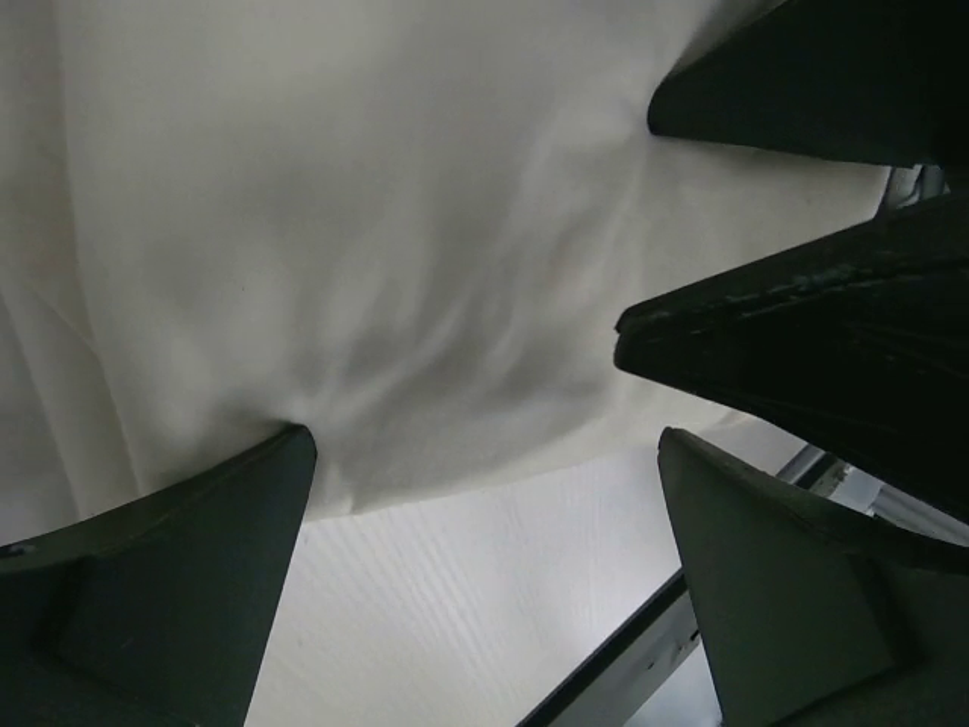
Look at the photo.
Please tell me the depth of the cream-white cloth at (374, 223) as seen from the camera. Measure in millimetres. 127mm
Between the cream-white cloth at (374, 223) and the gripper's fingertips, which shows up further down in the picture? The gripper's fingertips
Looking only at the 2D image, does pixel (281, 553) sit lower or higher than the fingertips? Lower
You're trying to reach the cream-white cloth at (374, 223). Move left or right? Left
